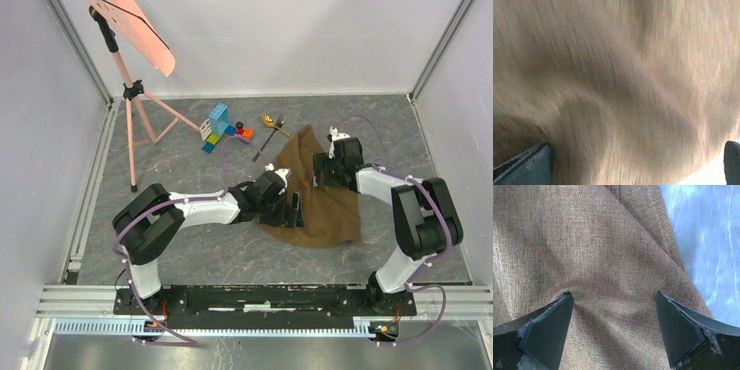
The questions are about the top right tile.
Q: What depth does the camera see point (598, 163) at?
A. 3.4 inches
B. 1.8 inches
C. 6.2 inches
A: C
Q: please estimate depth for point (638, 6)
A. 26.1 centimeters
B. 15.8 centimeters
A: B
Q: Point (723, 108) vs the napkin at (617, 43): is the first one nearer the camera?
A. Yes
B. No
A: B
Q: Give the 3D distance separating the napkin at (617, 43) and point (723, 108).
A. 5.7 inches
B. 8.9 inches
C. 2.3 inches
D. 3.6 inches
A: D
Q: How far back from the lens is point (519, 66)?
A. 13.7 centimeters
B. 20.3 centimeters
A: A
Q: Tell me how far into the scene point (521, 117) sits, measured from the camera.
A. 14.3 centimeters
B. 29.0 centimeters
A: A
